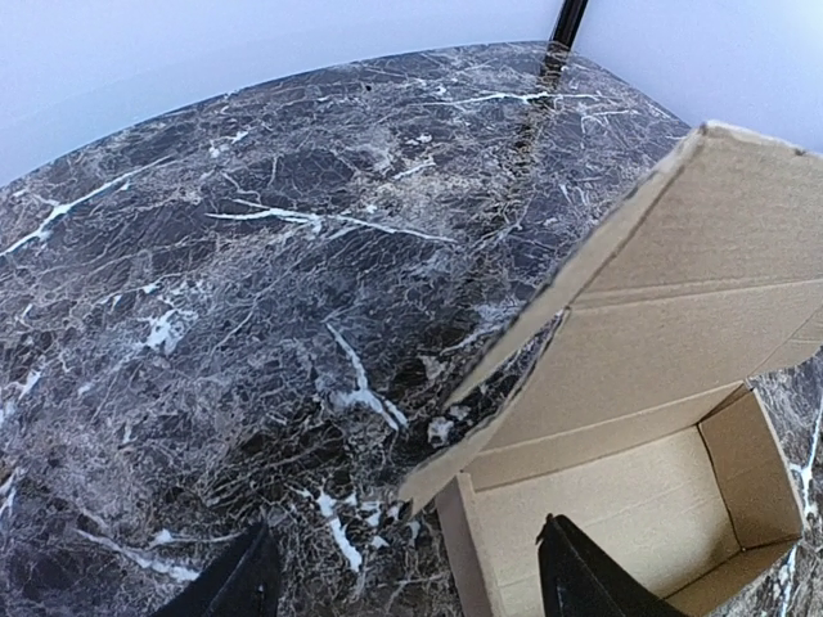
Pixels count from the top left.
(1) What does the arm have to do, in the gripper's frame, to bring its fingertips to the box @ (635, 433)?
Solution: 11.6 centimetres to the right, then 5.0 centimetres down, then 9.2 centimetres forward.
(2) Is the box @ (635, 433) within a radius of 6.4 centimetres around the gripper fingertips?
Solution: No.
